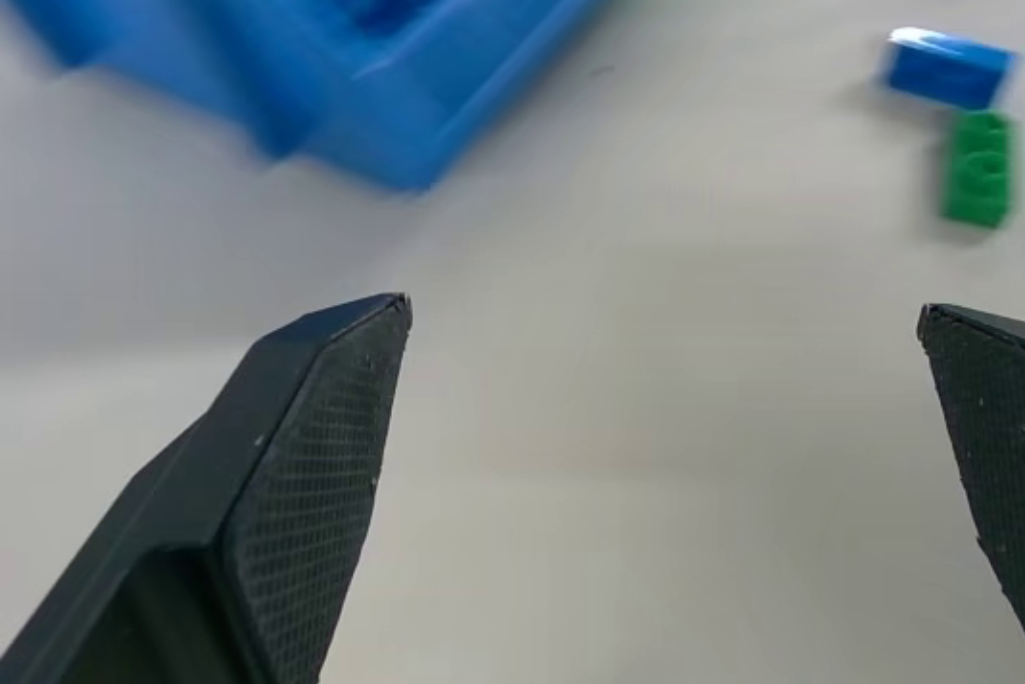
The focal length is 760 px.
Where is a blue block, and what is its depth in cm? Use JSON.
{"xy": [931, 64], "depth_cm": 21.4}
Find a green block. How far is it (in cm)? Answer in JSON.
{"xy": [979, 189], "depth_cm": 18.7}
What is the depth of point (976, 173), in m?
0.190
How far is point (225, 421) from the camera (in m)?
0.066
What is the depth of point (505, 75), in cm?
19.4
